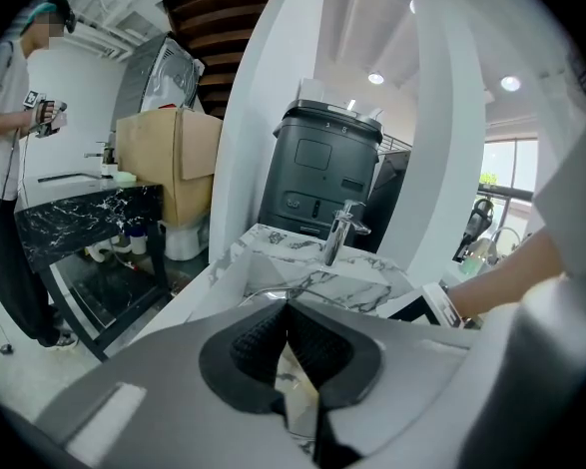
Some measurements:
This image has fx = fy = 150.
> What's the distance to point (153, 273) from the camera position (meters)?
0.631
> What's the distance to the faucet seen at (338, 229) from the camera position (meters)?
0.361
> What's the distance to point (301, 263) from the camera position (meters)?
0.377
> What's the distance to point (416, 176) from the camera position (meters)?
0.489
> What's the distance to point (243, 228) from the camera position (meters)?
0.954
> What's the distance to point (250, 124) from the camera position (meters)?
0.622
